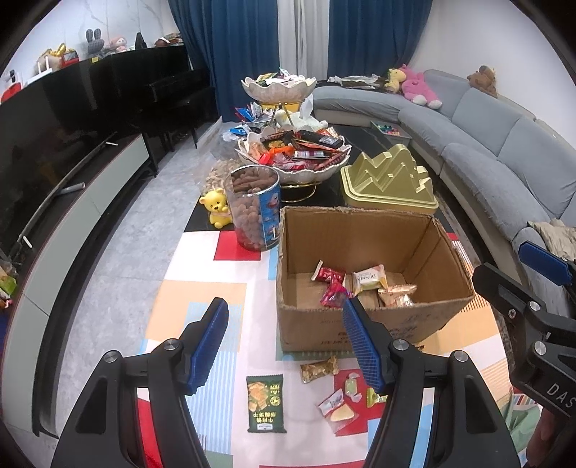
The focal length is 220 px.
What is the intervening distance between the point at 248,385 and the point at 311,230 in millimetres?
236

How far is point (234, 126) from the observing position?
2092mm

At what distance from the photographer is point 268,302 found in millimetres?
356

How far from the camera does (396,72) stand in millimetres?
1589

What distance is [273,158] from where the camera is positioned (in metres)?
0.469

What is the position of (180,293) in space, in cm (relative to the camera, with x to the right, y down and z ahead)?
(-19.2, 8.9, 36.8)

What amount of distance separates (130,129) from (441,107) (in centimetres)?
268.4

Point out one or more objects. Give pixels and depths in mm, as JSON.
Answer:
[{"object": "open cardboard box", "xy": [403, 325], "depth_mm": 215}, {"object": "gold tin", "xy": [390, 182], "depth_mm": 358}, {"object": "gold packet", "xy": [320, 368], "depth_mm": 273}, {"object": "green packet", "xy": [265, 403], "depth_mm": 242}]

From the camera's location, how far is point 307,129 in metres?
0.581

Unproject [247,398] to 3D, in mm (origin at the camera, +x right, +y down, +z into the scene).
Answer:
(-53, 215, 253)

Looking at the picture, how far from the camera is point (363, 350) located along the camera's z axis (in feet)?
0.266

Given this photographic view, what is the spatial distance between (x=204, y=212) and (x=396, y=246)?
428 mm

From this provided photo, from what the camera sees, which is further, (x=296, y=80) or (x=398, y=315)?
(x=296, y=80)

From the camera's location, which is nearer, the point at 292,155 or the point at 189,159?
the point at 292,155

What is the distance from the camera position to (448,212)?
1.083 meters

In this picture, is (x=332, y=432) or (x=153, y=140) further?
(x=153, y=140)

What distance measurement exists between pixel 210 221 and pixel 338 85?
1.838m

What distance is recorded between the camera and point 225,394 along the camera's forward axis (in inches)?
10.05
